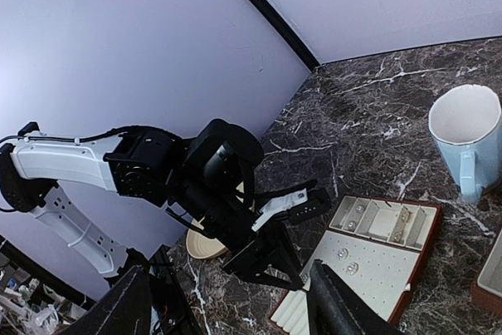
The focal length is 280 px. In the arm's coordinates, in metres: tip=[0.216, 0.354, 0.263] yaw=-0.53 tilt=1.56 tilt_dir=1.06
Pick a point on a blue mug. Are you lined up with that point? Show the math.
Blue mug: at (464, 116)
Going straight down, the gripper lands: below the picture
Error right in the picture ~ 0.191 m
Error up in the picture ~ 0.161 m
Picture right, in the arm's axes = (cos(yaw), sin(yaw)) = (cos(-0.53), sin(-0.53)) = (0.863, -0.506)
Picture up, in the arm's axes = (-sin(yaw), cos(yaw)) = (0.506, 0.863)
Move = error right * picture right + error up * picture up = 0.191 * (0.863, -0.506) + 0.161 * (0.506, 0.863) = (0.246, 0.042) m
Target = tip + move = (0.216, 0.354) + (0.246, 0.042) = (0.462, 0.396) m
Distance to move = sqrt(0.246**2 + 0.042**2) = 0.250 m
Lined up (within 0.02 m)? 0.250 >= 0.02, so no
